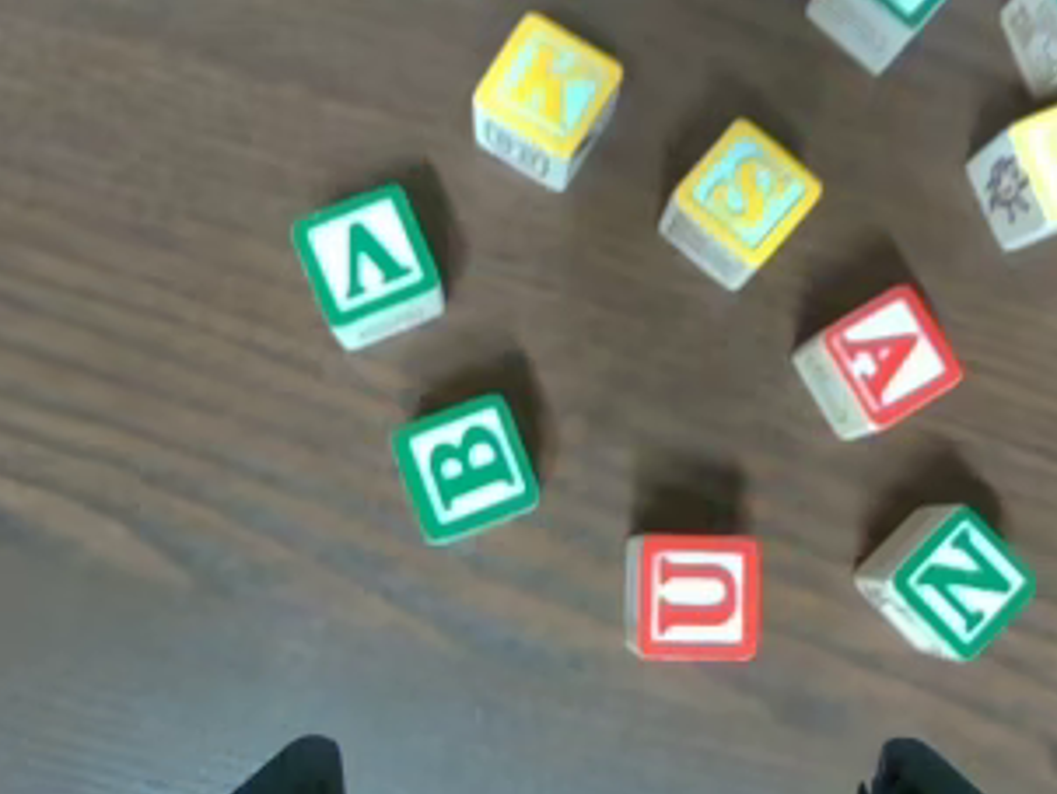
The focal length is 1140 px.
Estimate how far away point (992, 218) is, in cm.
33.4
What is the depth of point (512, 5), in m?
0.332
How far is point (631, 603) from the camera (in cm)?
29.6
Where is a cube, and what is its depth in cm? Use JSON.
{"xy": [544, 99], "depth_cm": 29.7}
